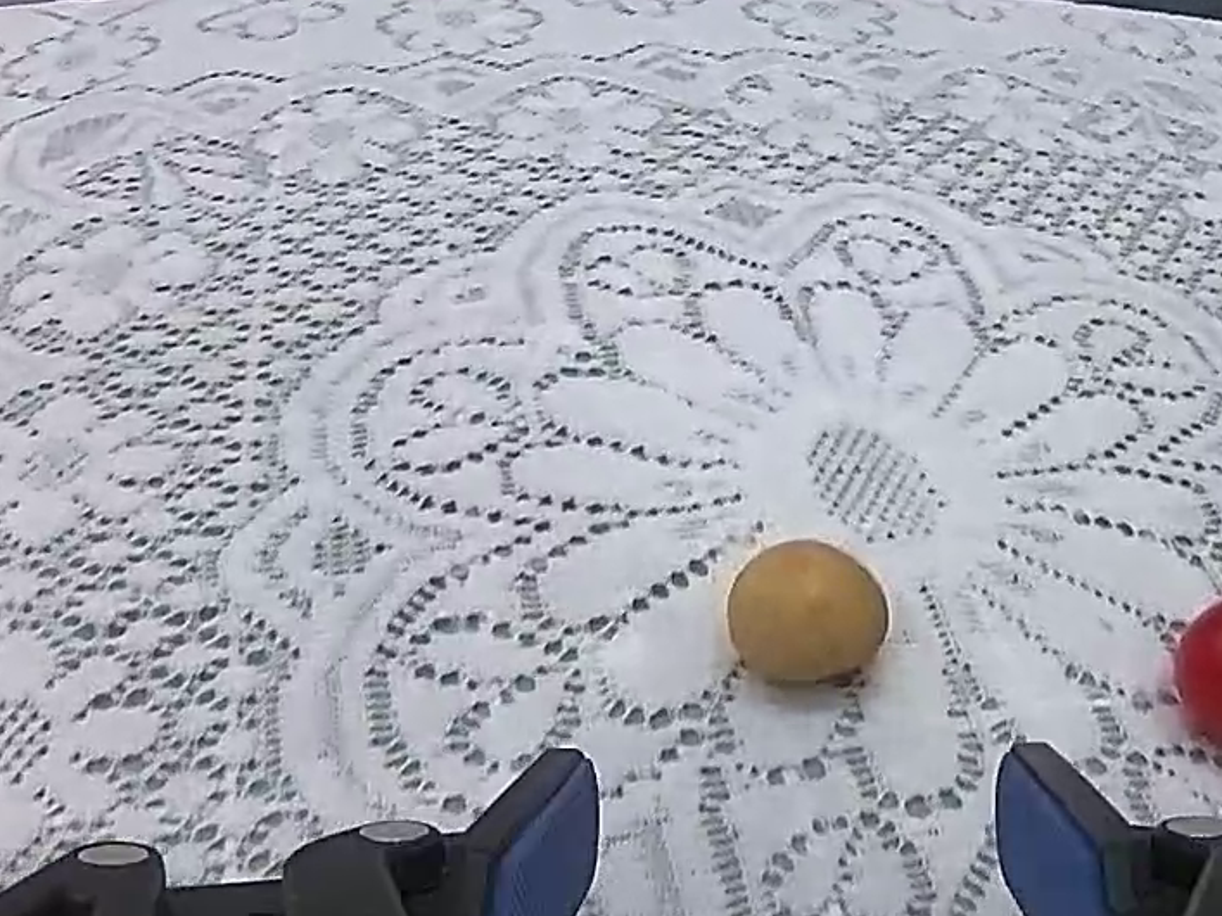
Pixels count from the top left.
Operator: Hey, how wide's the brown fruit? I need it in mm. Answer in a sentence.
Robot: The breadth of the brown fruit is about 29 mm.
